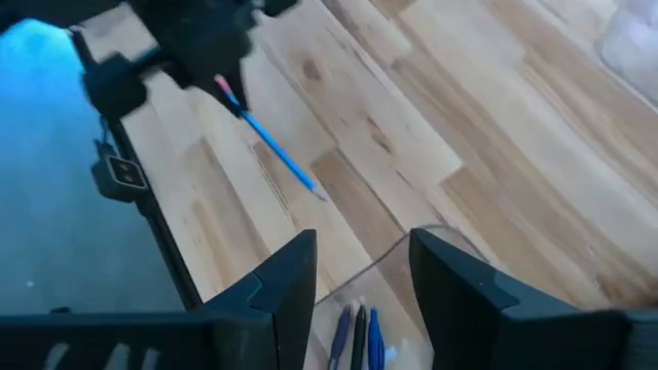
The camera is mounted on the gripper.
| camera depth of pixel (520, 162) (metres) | 0.327 |
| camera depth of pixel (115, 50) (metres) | 0.498 |
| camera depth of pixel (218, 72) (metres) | 0.256 |
